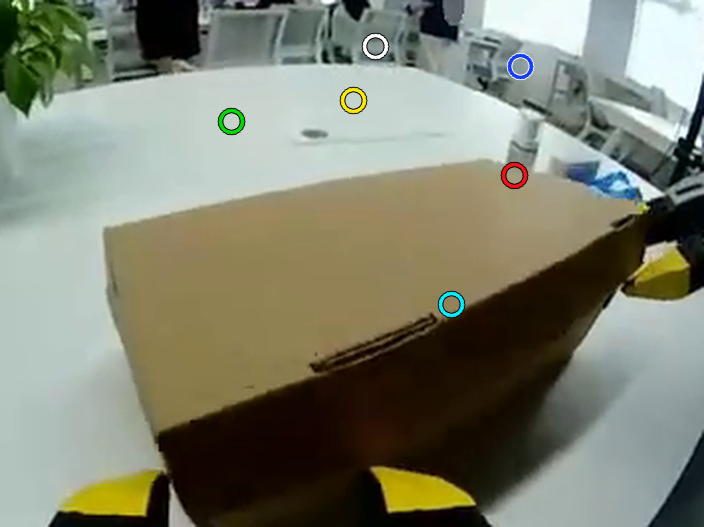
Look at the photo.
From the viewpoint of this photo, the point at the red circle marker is 271 mm away.
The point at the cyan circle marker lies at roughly 128 mm from the camera.
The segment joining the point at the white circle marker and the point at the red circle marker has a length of 3419 mm.
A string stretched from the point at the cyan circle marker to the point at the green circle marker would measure 590 mm.
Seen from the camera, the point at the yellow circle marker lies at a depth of 800 mm.
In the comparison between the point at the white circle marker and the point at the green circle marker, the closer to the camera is the point at the green circle marker.
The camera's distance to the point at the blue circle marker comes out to 4483 mm.
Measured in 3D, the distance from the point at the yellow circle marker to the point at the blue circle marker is 4748 mm.
